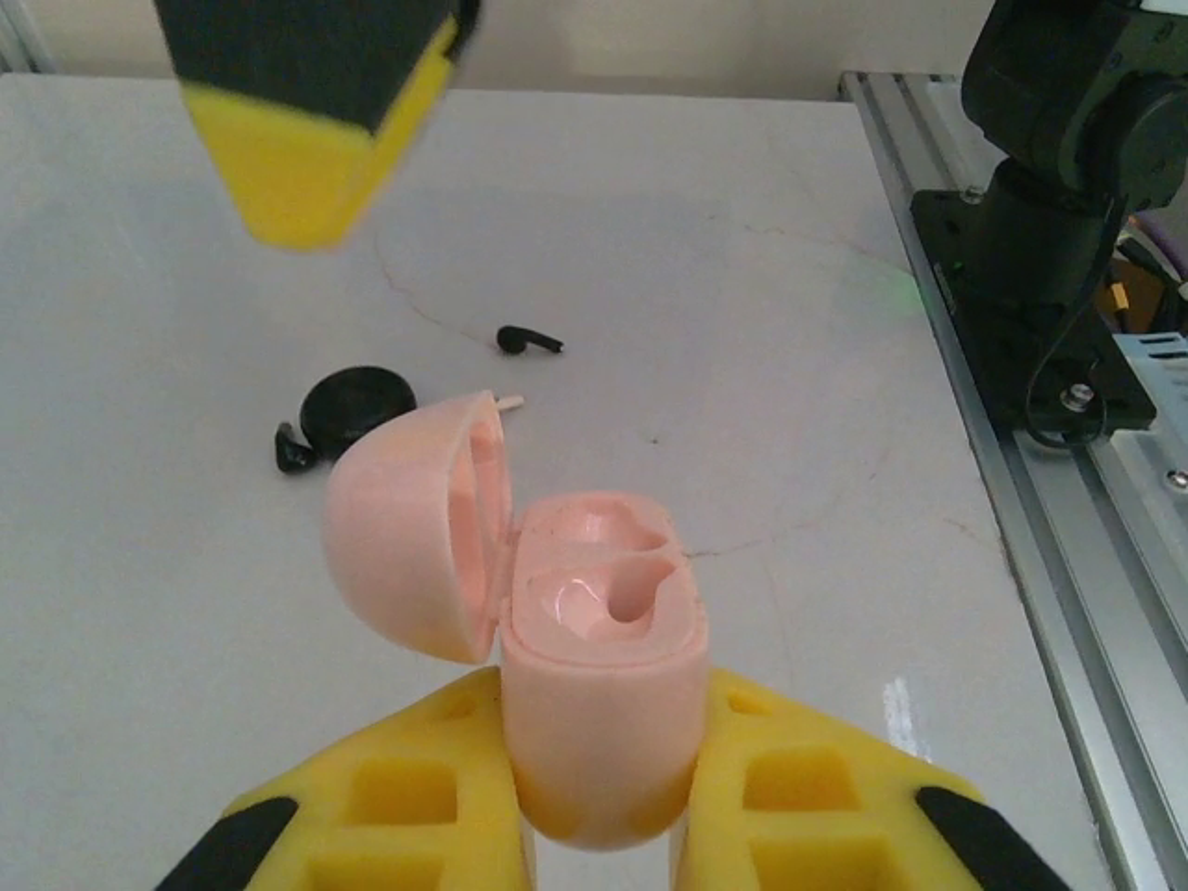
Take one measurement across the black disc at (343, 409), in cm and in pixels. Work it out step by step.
Actual size: about 4.6 cm
Edge pixels: (305, 435), (397, 375)
Size in pixels = sqrt((397 - 305)^2 + (435 - 375)^2) = 110 px
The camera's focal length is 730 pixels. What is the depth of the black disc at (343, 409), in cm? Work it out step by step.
Distance = focal length * actual size / size in pixels = 730 * 4.6 / 110 = 30.5 cm
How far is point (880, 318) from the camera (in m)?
0.380
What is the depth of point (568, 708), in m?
0.063
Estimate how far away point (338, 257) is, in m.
0.422
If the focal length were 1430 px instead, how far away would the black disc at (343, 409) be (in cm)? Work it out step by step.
Distance = focal length * actual size / size in pixels = 1430 * 4.6 / 110 = 59.8 cm
